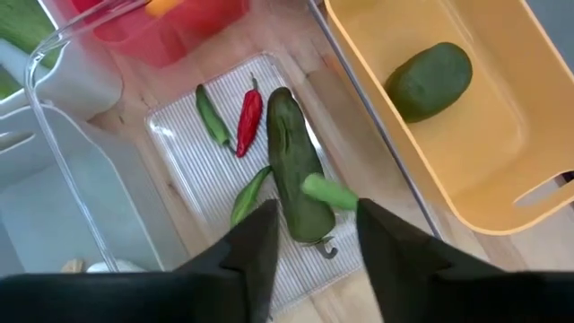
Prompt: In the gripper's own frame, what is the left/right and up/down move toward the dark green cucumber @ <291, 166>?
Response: Left 0.4 inches; down 0.9 inches

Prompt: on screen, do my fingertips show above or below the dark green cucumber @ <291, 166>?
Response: Below

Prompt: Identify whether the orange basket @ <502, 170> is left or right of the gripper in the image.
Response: Right

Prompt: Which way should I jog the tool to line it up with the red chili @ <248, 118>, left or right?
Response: Left

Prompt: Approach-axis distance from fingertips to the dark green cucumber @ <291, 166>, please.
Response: Around 4.2 inches

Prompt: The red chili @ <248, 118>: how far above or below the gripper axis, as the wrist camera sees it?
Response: Up 0.2 inches

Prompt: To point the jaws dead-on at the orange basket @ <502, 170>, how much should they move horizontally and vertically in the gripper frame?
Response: Right 6.5 inches; down 1.4 inches

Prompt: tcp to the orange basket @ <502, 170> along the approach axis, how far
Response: Around 5.0 inches

